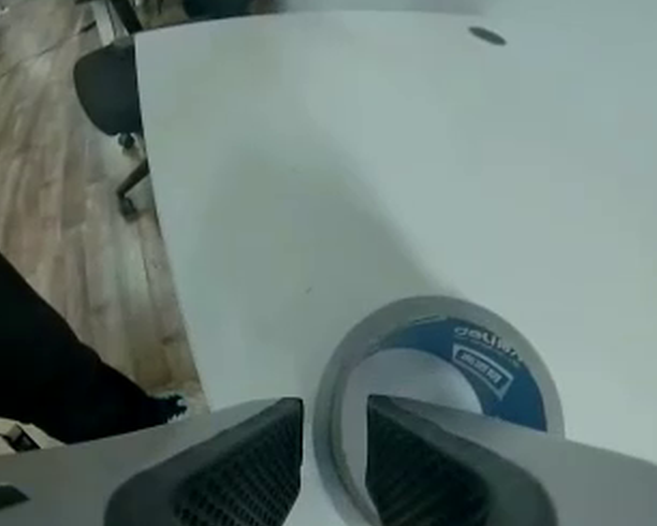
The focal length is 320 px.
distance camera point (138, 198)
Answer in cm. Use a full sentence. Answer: In camera coordinates, point (138, 198) has a depth of 112.2 centimetres.
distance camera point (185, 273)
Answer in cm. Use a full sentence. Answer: In camera coordinates, point (185, 273) has a depth of 17.8 centimetres.
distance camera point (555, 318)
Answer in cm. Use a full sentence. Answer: In camera coordinates, point (555, 318) has a depth of 18.0 centimetres.
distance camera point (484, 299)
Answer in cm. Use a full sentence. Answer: In camera coordinates, point (484, 299) has a depth of 18.6 centimetres.
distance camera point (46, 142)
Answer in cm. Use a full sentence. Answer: In camera coordinates, point (46, 142) has a depth of 122.9 centimetres.
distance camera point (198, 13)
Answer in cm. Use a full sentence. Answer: In camera coordinates, point (198, 13) has a depth of 82.3 centimetres.
